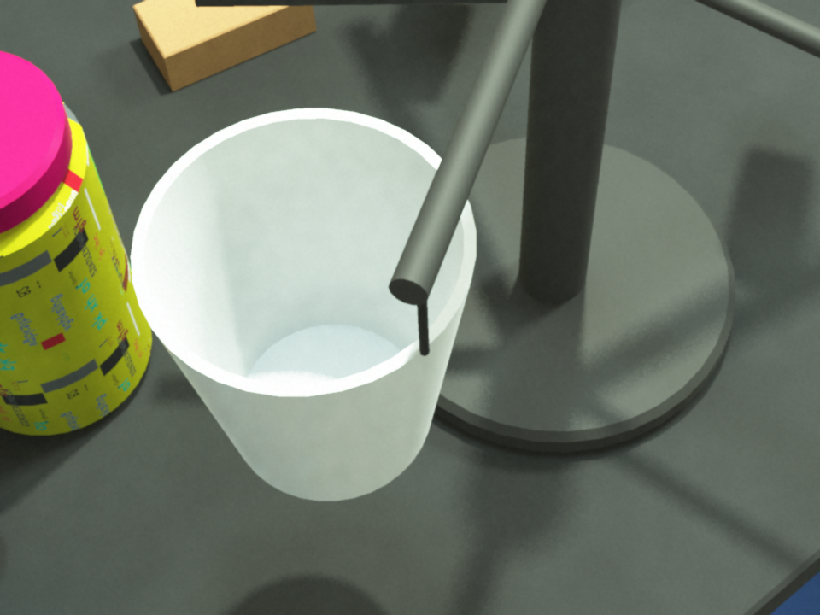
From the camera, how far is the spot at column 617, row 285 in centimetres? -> 56.9 cm
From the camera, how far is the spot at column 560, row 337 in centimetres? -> 55.8 cm
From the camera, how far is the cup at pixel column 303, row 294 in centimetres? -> 43.2 cm
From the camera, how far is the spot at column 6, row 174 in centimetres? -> 44.7 cm
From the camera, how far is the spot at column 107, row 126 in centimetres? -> 63.6 cm
